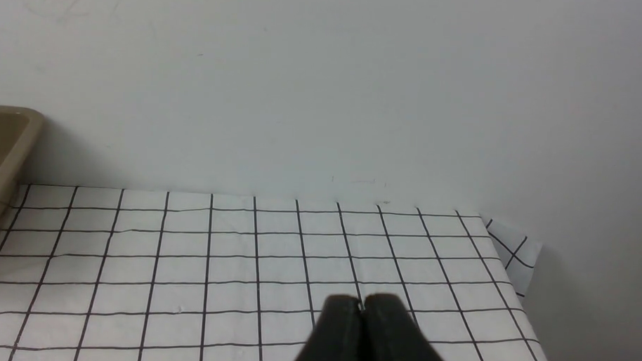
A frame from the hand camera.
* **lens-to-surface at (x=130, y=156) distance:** 70.0 cm
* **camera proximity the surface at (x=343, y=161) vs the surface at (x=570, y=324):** the surface at (x=343, y=161)
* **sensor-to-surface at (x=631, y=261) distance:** 80.0 cm
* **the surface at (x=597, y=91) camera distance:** 67.3 cm
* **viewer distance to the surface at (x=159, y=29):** 62.7 cm
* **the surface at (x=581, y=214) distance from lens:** 76.0 cm
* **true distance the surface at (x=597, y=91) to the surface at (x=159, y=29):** 45.8 cm
